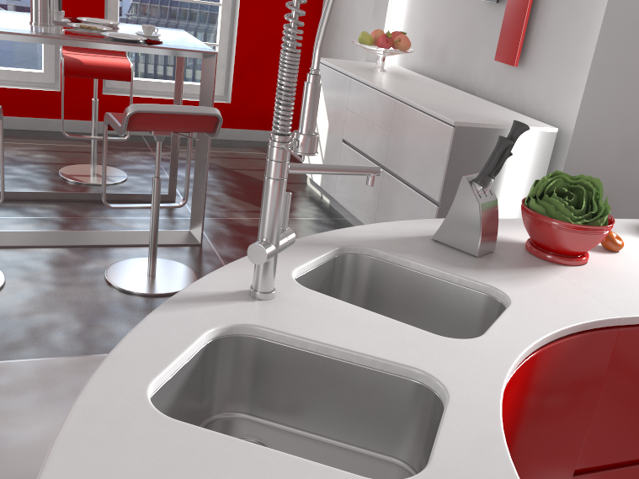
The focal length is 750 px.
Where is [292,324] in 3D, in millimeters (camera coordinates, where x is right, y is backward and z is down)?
(-47, -1318, 150)

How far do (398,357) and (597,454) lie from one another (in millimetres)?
737

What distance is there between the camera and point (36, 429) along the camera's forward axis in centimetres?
235

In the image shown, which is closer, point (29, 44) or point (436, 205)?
point (436, 205)

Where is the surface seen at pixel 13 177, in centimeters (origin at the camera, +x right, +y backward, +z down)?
(-185, -460, -38)

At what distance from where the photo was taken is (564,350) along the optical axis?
1492 millimetres

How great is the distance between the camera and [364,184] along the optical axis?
436 centimetres

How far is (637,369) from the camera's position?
163 centimetres

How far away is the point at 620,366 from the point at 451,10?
3573mm

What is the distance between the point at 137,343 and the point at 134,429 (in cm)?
23

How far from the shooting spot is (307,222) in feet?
14.9

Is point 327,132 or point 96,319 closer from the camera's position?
point 96,319

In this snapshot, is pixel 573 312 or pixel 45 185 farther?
pixel 45 185

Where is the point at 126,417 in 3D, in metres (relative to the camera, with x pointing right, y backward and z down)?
(-0.26, -1.00, 0.24)

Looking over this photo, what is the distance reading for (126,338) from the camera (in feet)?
3.92

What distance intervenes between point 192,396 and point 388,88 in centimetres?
315

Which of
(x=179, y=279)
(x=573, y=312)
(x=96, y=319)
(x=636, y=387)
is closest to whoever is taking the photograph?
(x=573, y=312)

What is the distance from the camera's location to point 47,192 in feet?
14.0

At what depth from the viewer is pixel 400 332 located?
4.40 feet

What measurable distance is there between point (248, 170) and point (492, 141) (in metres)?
2.30

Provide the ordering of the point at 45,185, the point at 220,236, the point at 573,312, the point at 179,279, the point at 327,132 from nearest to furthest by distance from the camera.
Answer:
the point at 573,312 → the point at 179,279 → the point at 220,236 → the point at 45,185 → the point at 327,132

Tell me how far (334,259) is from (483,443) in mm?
734

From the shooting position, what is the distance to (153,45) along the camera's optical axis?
11.6 ft
